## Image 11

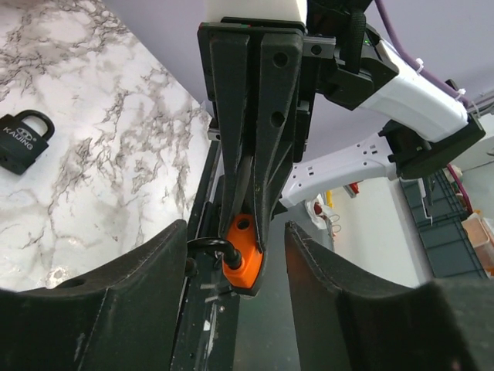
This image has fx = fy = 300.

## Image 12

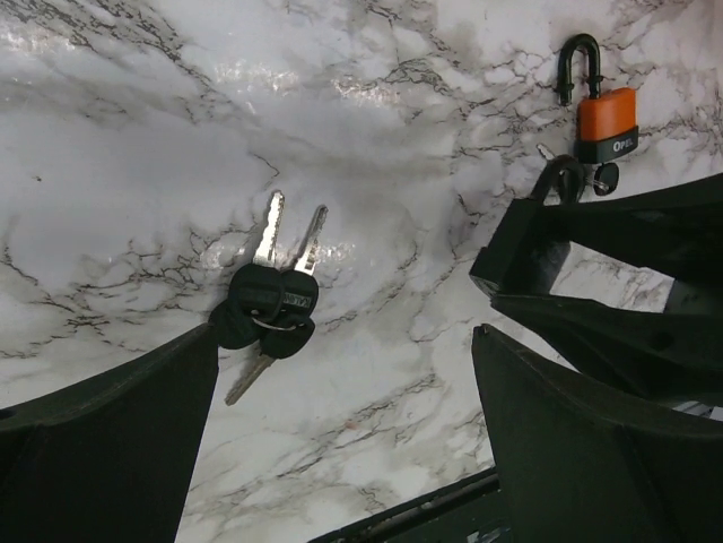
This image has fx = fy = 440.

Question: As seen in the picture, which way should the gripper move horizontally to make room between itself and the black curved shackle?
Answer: Left

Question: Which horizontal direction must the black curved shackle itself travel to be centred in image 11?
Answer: Right

